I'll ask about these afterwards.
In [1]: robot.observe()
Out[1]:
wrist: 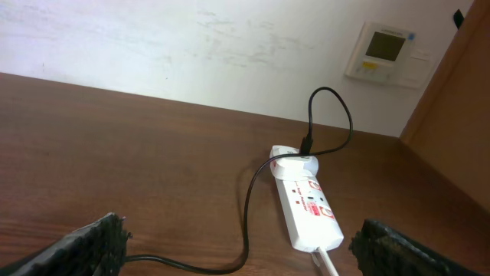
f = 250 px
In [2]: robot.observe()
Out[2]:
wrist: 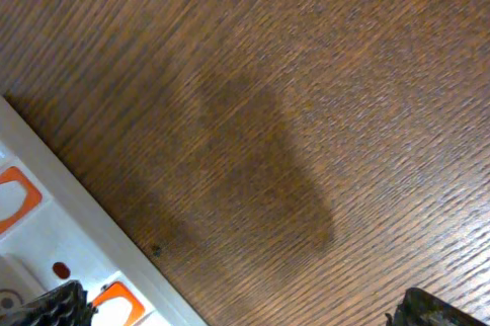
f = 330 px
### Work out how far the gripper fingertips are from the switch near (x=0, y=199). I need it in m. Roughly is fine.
0.09

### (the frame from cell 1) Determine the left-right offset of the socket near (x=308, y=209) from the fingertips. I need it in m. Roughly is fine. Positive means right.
0.09

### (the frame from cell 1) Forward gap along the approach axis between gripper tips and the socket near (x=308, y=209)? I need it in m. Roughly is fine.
0.19

